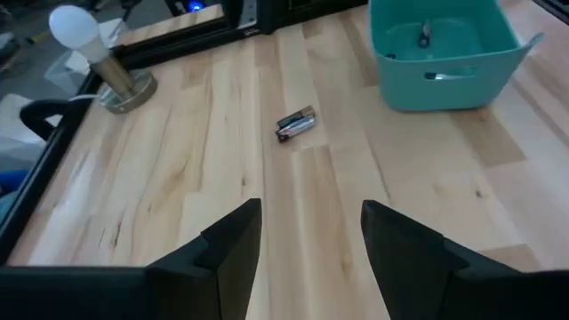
Query: Estimate depth: pixel (x=122, y=206).
Result: 14.3 inches
Query: Estimate depth: pixel (x=132, y=202).
Result: 14.3 inches
Query: Estimate depth: pixel (x=182, y=44).
Result: 22.1 inches
Query: Estimate depth: pixel (x=231, y=131).
Result: 15.7 inches
Query: Estimate depth: pixel (x=81, y=254).
Result: 13.1 inches
Query: Estimate depth: pixel (x=73, y=106).
Result: 20.0 inches
Query: Depth of pixel (x=508, y=84) from the viewer?
Result: 13.0 inches
